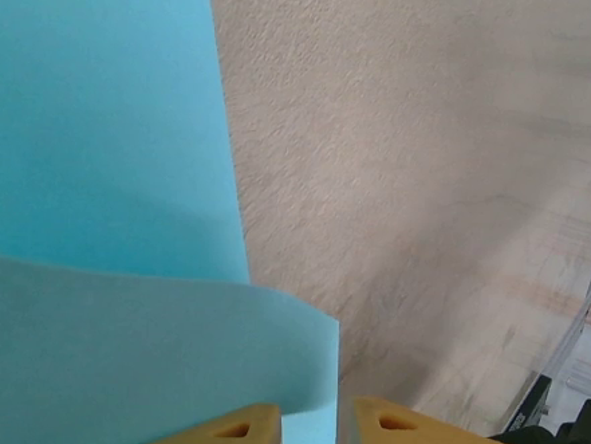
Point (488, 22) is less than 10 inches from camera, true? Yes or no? yes
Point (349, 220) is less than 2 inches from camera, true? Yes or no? no
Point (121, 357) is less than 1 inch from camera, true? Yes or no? no
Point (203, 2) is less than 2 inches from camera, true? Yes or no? no
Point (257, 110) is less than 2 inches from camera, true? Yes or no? no
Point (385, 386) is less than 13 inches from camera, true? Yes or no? yes
